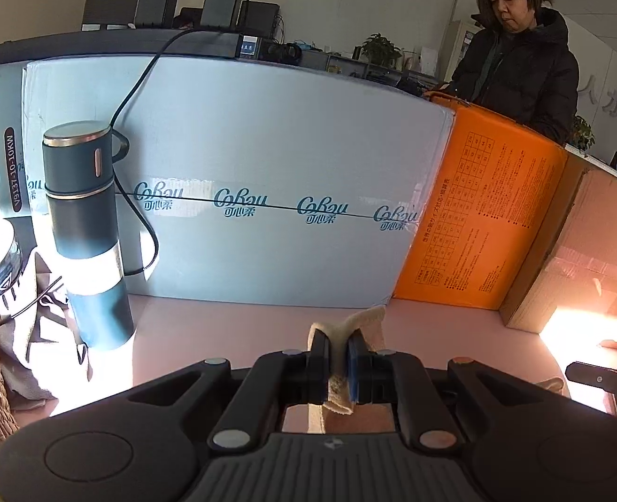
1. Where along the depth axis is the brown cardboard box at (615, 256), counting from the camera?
Estimated at 38.5 cm.
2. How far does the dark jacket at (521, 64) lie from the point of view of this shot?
79.0 cm from the camera.
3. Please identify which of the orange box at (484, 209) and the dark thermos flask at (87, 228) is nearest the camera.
I'd say the dark thermos flask.
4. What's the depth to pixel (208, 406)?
The camera is 7.5 cm from pixel (208, 406).
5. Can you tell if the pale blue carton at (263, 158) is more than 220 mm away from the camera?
yep
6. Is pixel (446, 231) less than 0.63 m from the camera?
yep
